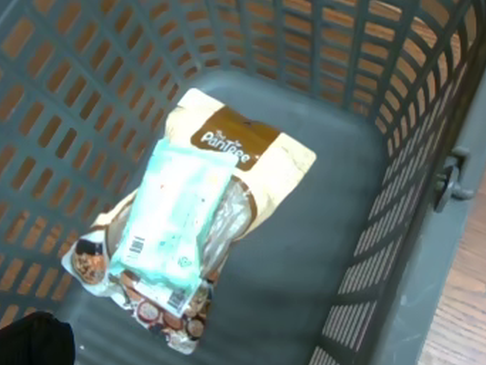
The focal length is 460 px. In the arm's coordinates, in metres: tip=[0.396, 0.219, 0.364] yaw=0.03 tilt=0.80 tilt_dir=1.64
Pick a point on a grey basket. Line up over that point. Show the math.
Grey basket: at (350, 26)
Where the gripper would land: (302, 342)
Gap right in the picture ≈ 0.041 m
Gap up in the picture ≈ 0.232 m
Picture right, in the arm's axes = (cos(yaw), sin(yaw)) = (cos(0.03), sin(0.03)) = (1.000, 0.030)
Picture up, in the arm's axes = (-sin(yaw), cos(yaw)) = (-0.030, 1.000)
Move = gap right × picture right + gap up × picture up = 0.041 × (1.000, 0.030) + 0.232 × (-0.030, 1.000) = (0.034, 0.233) m
Goal = tip + move = (0.396, 0.219) + (0.034, 0.233) = (0.430, 0.452) m
Distance to move = √(0.034² + 0.233²) = 0.235 m
Lined up already (within 0.02 m)? 0.235 ≥ 0.02, so no
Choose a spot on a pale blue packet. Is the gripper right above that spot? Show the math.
Pale blue packet: at (189, 171)
Where the gripper would land: (302, 342)
Gap right in the picture ≈ -0.101 m
Gap up in the picture ≈ 0.146 m
Picture right, in the arm's axes = (cos(yaw), sin(yaw)) = (cos(0.03), sin(0.03)) = (1.000, 0.030)
Picture up, in the arm's axes = (-sin(yaw), cos(yaw)) = (-0.030, 1.000)
Move = gap right × picture right + gap up × picture up = -0.101 × (1.000, 0.030) + 0.146 × (-0.030, 1.000) = (-0.105, 0.143) m
Goal = tip + move = (0.396, 0.219) + (-0.105, 0.143) = (0.291, 0.362) m
Distance to move = √((-0.105)² + 0.143²) = 0.177 m
Lined up (within 0.02 m)? 0.177 ≥ 0.02, so no
